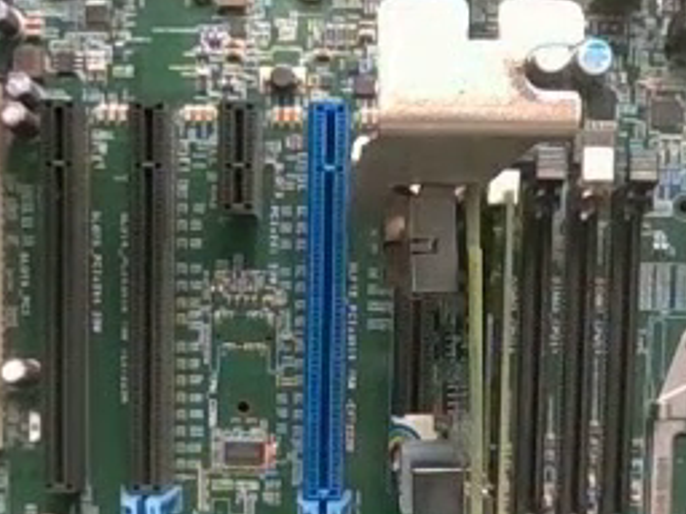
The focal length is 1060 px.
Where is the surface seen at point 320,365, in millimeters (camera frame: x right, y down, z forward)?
(-5, 25, 243)

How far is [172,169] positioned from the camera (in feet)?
0.822

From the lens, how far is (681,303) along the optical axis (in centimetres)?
24.7

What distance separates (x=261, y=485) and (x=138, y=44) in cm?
10.7

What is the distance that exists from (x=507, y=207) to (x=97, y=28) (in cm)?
10.4

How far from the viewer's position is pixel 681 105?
0.819ft

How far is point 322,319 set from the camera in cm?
24.5

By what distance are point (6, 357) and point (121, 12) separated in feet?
0.279

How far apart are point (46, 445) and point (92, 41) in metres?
0.095

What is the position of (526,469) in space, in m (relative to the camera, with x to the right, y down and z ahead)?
(0.043, 0.050, 0.243)

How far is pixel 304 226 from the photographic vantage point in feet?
0.821

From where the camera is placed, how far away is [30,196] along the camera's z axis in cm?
25.1

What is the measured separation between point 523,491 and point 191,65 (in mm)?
126

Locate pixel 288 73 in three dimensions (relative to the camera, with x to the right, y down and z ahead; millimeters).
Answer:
(-13, -42, 250)

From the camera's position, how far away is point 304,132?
0.251m

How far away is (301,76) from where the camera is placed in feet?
0.826

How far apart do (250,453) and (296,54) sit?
0.094 m

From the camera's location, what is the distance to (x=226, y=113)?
0.245 m
